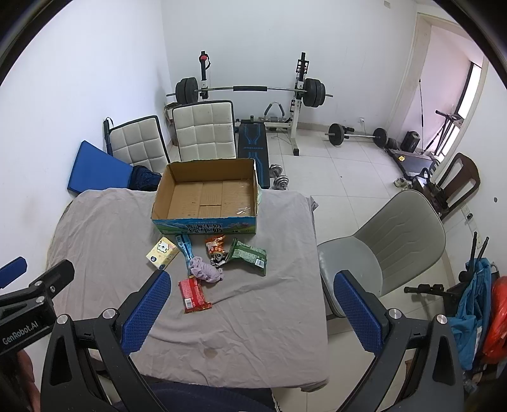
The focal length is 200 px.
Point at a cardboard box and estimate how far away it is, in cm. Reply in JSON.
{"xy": [201, 196], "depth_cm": 69.6}
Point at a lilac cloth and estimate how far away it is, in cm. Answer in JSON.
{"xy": [203, 271], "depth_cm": 51.3}
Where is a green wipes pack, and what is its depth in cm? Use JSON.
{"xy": [252, 255], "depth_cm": 56.0}
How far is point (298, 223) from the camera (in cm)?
65.1
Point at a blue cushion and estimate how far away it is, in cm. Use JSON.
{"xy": [97, 170], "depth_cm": 79.3}
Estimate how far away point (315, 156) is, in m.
1.967
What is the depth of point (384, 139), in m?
2.062
